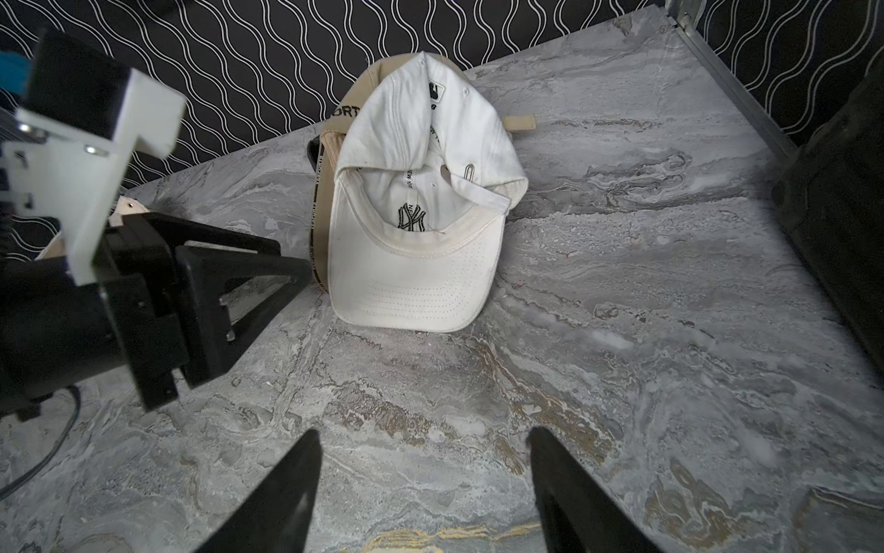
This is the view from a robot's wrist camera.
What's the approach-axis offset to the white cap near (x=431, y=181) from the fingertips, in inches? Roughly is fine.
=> About 12 in.
